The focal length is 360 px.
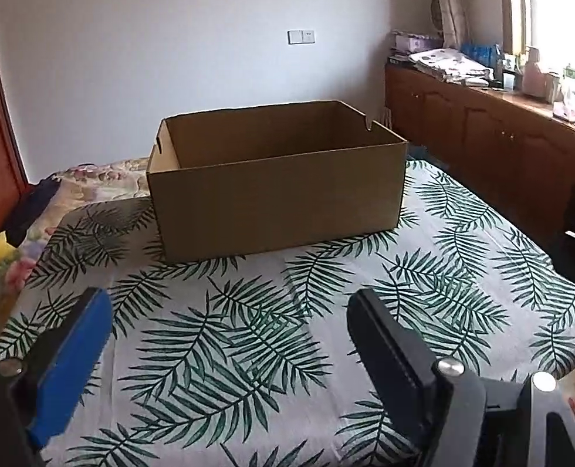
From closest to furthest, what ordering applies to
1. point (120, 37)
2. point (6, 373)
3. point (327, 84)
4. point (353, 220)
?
1. point (6, 373)
2. point (353, 220)
3. point (120, 37)
4. point (327, 84)

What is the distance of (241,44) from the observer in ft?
6.41

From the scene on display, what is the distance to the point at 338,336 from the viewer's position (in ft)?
1.09

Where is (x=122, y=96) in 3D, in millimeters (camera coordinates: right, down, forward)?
(-994, -831, 1915)

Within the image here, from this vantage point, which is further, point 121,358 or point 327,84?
point 327,84

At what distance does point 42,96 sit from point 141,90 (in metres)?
0.66

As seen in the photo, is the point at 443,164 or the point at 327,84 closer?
the point at 443,164

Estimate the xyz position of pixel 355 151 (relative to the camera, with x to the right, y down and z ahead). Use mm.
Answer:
(79, -92, 399)

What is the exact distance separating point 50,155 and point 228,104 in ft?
4.08

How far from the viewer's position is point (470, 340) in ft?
1.02

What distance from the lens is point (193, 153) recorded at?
0.59 m

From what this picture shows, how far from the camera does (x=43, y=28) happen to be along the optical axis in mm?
1525

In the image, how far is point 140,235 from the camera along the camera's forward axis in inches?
18.80

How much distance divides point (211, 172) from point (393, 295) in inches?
9.26

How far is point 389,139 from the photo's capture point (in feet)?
1.49

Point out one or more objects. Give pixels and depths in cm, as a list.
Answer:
- cardboard box (278, 189): 40.1 cm
- bed (499, 277): 38.6 cm

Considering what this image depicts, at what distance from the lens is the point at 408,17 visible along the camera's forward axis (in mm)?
2094

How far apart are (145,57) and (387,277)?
2.03m
